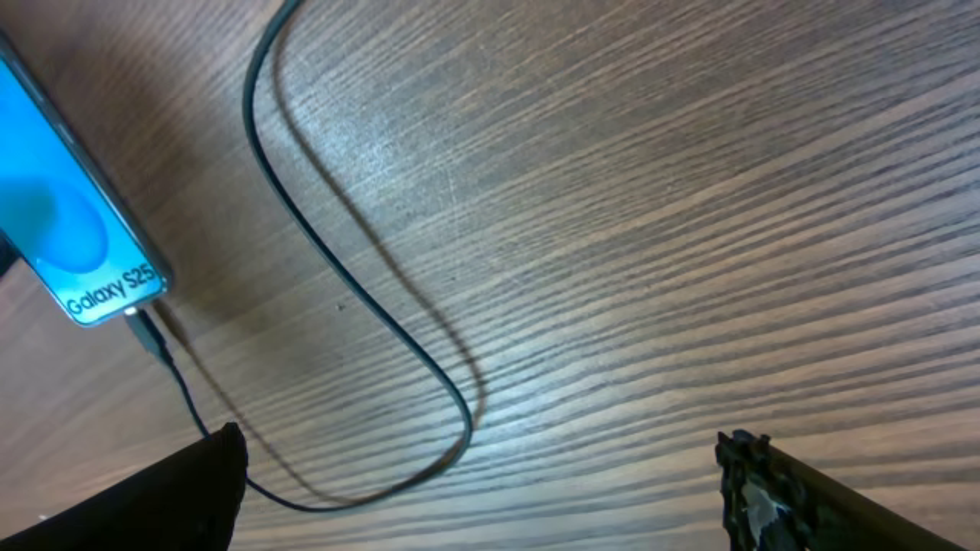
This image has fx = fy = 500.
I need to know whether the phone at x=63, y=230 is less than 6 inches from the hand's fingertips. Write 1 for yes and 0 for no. 0
